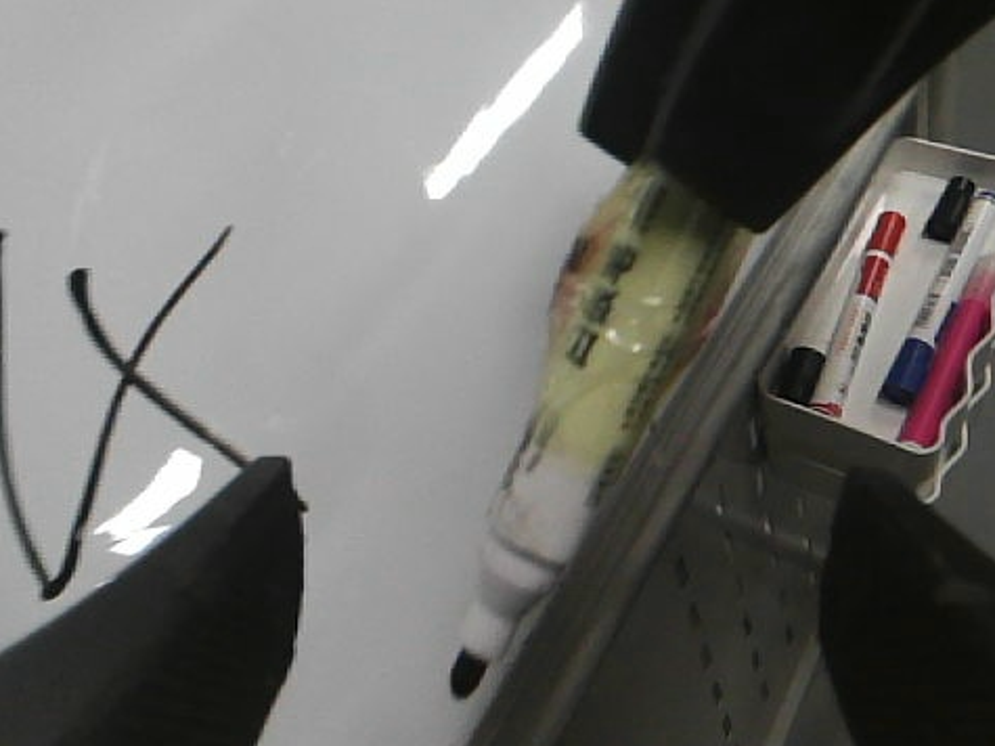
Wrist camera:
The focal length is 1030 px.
the marker seen at (608, 388) approach depth from the jaw tips (centimetres) ... 4.1
sideways alignment to the marker seen at (608, 388) (centimetres; use signs: + is left) ... -0.7
